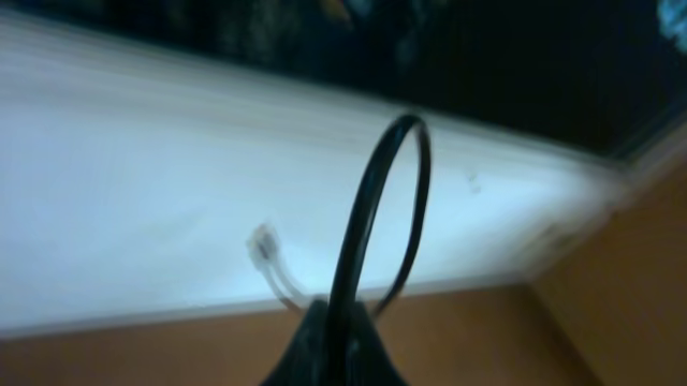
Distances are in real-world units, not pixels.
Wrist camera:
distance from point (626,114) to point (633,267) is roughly 15 inches
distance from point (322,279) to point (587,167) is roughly 22 inches
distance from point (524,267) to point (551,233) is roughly 7 inches
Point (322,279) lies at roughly 24 inches from the camera.
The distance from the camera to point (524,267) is 40 inches.
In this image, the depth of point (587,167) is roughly 26 inches.
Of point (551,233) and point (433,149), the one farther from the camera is point (551,233).
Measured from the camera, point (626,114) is 29 inches away.
